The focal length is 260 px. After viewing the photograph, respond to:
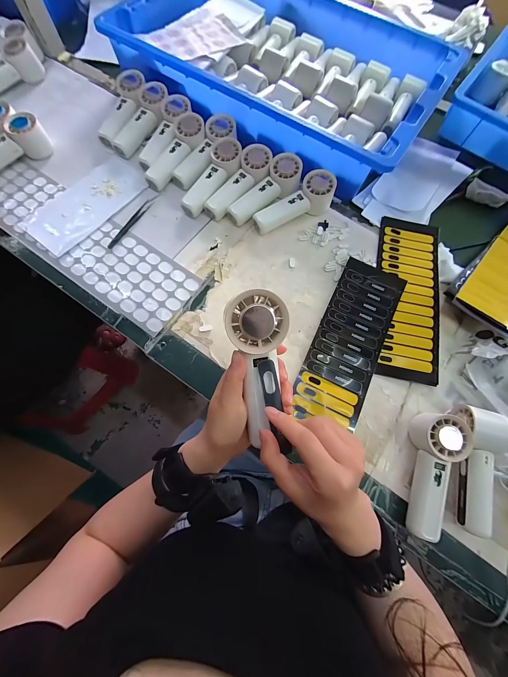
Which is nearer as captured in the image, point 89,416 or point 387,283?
point 387,283

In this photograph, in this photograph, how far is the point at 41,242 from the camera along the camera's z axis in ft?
1.56

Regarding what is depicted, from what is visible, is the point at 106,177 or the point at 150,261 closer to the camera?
the point at 150,261

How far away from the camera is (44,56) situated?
661 millimetres

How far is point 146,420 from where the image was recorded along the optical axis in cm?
108.4

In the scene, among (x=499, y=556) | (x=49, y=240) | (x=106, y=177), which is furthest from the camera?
(x=106, y=177)

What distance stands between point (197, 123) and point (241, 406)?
1.877 ft

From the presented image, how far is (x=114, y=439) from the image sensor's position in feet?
3.50

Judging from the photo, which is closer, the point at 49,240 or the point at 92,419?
the point at 49,240

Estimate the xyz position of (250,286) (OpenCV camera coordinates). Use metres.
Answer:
(-0.006, -0.090, 0.457)

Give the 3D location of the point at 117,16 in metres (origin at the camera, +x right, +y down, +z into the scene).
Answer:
(-0.298, -0.705, 0.574)

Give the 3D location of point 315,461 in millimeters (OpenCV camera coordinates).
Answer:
(48, 96, 205)

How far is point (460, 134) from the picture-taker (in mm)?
602

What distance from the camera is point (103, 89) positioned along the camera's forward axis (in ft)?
2.08

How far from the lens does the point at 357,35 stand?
2.184 feet

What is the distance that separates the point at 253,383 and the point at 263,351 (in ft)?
0.11

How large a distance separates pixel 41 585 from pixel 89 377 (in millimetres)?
989

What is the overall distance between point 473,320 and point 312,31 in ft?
2.77

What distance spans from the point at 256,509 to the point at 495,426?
35.5 cm

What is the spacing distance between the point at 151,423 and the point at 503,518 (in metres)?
1.06

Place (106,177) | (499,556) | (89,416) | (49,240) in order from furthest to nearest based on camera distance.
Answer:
1. (89,416)
2. (106,177)
3. (49,240)
4. (499,556)

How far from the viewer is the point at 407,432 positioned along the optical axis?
1.285 ft

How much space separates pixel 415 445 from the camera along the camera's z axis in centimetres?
38.1
